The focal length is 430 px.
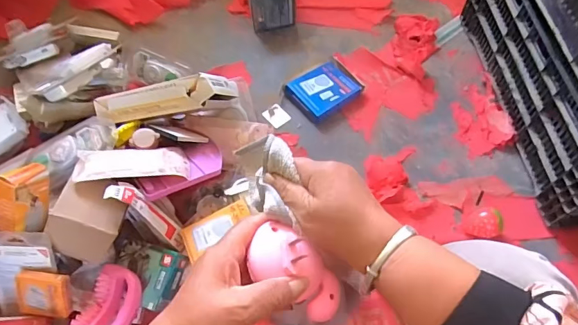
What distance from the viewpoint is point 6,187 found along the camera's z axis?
0.683 metres

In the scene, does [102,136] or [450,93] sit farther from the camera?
[450,93]

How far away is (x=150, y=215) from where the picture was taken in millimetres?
723

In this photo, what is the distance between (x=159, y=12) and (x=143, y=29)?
65mm

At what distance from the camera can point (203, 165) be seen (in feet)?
2.649

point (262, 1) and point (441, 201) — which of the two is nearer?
point (441, 201)

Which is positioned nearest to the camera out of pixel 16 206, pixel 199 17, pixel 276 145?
pixel 276 145

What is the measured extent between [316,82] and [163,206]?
1.507 ft

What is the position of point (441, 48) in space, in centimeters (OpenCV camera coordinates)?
(38.7, -28.7, 109.3)

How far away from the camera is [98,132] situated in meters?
0.829

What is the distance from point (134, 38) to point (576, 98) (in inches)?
38.76

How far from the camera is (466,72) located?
105.3 cm

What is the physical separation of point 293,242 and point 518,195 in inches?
29.00

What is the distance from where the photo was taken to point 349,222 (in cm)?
30.9

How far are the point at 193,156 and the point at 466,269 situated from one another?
2.060ft

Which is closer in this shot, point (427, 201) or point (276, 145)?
point (276, 145)

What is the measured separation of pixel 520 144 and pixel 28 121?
1051 mm

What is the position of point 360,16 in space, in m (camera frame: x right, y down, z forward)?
(0.188, -0.388, 1.146)

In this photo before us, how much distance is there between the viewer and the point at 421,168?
93.3 centimetres

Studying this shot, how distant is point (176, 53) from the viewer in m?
1.056

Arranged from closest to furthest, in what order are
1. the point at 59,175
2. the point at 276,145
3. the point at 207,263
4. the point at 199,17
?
the point at 207,263 < the point at 276,145 < the point at 59,175 < the point at 199,17

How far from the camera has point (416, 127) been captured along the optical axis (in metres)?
0.978

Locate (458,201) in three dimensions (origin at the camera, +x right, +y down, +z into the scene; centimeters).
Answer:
(35.0, 8.2, 88.4)
